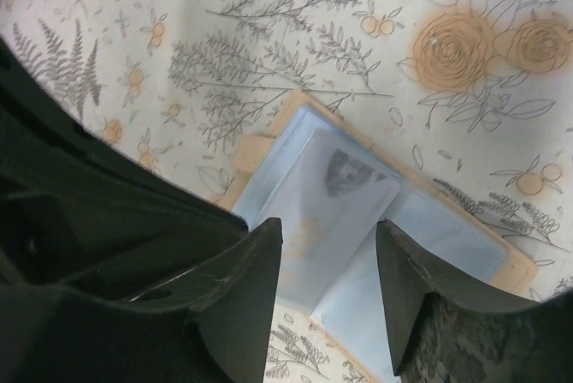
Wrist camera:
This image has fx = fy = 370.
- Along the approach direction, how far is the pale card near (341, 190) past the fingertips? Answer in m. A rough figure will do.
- about 0.03 metres
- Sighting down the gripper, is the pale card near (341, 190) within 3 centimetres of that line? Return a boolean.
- true
